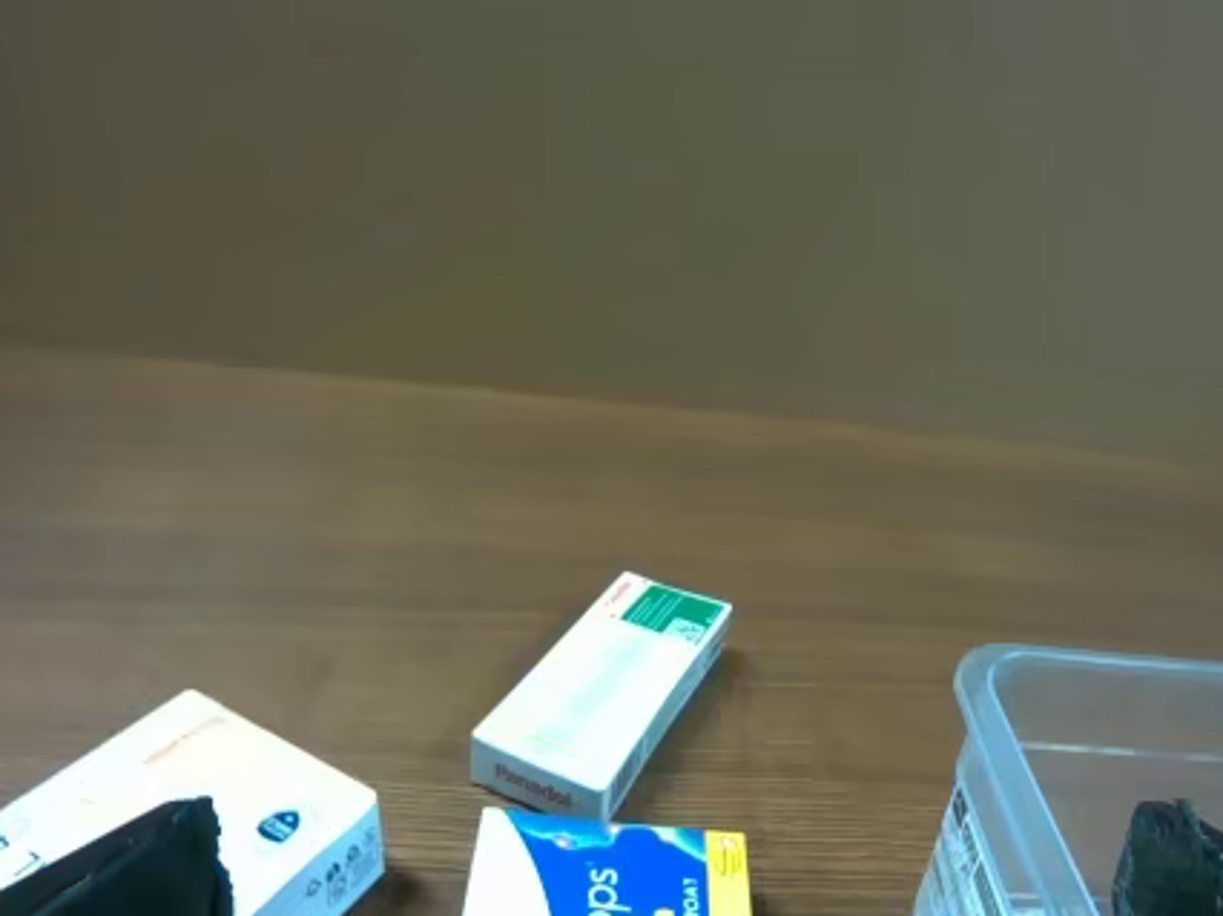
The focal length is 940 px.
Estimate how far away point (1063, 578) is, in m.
0.49
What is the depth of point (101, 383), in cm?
54.4
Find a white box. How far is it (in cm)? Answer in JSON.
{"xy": [564, 745], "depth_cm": 30.5}
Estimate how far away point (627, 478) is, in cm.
52.8
